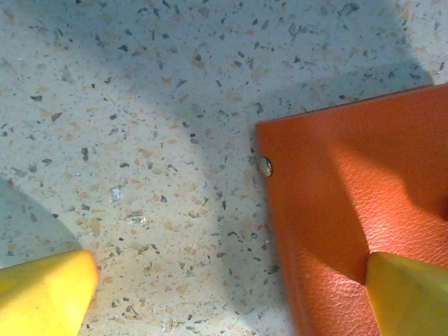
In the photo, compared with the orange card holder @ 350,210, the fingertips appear lower.
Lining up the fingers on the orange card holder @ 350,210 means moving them 3.8 centimeters to the right and 2.2 centimeters up.
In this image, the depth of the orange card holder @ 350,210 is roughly 8.5 centimeters.
